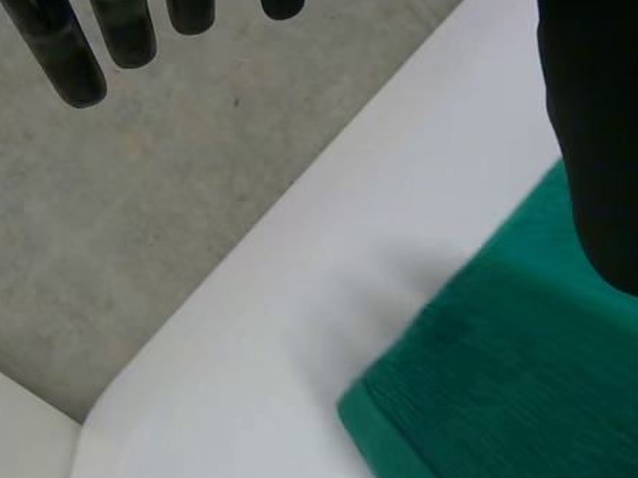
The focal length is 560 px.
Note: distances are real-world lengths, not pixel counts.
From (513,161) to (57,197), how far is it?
0.414 meters

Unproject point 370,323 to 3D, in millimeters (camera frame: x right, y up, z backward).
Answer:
(31, -50, -338)

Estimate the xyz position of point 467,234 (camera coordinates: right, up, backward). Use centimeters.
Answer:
(8.6, 0.3, -32.9)

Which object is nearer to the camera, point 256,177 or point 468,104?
point 468,104

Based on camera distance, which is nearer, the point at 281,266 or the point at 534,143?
the point at 534,143

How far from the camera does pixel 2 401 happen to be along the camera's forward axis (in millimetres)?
507

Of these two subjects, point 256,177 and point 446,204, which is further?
point 256,177

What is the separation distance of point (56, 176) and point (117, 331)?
17.0cm

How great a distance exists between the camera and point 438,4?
591 millimetres

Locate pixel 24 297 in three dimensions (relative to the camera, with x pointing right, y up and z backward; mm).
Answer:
(-290, -58, -542)

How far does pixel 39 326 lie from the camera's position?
21.76 inches

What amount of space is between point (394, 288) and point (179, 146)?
303mm

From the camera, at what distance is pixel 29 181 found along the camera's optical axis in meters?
0.520

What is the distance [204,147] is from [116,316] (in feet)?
0.643

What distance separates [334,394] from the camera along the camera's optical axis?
31.6 cm

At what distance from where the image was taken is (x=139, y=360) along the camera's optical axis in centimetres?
56.8

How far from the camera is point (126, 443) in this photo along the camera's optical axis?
45.5 centimetres

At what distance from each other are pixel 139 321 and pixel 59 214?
0.444 ft

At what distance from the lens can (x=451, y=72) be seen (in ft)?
1.615

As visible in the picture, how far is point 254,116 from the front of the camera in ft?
1.852

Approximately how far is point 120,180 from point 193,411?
0.814ft
